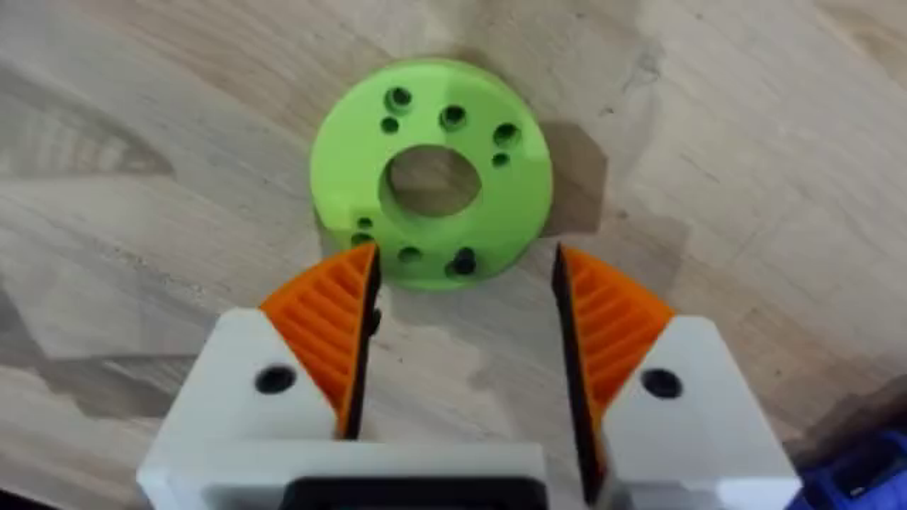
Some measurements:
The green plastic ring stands 21 mm high.
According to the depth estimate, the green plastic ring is 176 mm from the camera.
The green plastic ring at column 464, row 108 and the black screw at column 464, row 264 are 61 mm apart.
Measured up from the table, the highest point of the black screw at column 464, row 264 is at 22 mm.
